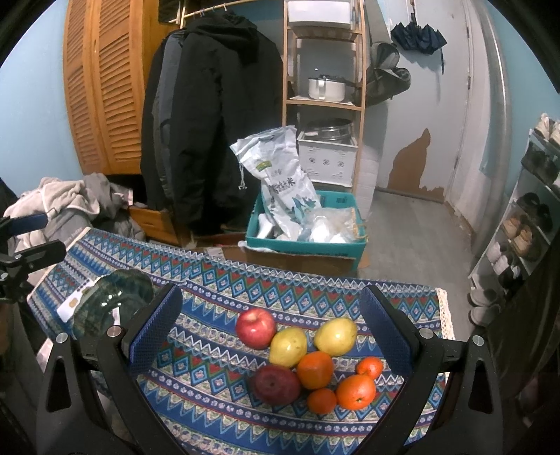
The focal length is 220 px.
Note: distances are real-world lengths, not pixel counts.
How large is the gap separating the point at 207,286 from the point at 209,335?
0.11 m

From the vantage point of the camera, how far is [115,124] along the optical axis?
0.71 meters

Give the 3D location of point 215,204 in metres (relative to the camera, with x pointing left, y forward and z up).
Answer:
(0.216, 0.813, 0.084)

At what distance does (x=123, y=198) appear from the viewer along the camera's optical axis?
0.93m

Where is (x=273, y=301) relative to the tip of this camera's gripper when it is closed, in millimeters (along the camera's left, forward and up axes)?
(-4, 298, -117)

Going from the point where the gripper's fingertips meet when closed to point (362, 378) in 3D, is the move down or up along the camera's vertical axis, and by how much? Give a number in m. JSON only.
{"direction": "down", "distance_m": 0.195}

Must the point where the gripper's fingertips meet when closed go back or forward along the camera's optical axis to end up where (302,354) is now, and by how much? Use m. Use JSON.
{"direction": "forward", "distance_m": 0.174}

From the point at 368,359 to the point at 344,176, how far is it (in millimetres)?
640

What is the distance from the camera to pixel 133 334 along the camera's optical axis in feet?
0.21

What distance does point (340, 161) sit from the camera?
73.3 cm

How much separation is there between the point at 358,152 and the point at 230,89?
0.49 meters

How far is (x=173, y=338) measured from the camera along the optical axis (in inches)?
13.09

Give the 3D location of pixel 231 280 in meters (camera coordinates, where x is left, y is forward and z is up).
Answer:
(0.085, 0.457, -0.118)

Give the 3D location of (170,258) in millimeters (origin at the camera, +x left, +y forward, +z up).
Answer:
(261, 514, -82)

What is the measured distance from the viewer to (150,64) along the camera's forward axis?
1.796 ft

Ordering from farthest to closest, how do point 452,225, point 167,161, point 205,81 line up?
1. point 452,225
2. point 167,161
3. point 205,81

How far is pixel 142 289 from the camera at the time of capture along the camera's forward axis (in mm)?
412

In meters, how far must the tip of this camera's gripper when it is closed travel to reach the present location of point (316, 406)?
0.26

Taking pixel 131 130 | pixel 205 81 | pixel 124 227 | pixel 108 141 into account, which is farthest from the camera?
pixel 124 227

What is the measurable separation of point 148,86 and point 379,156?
3.643ft

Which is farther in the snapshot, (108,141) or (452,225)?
(452,225)

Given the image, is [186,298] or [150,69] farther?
[150,69]

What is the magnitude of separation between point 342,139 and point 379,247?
0.61 metres

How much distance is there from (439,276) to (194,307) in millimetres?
1136

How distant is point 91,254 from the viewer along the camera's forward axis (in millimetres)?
519

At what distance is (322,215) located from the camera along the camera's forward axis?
2.046 feet

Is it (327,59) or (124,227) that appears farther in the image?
(124,227)
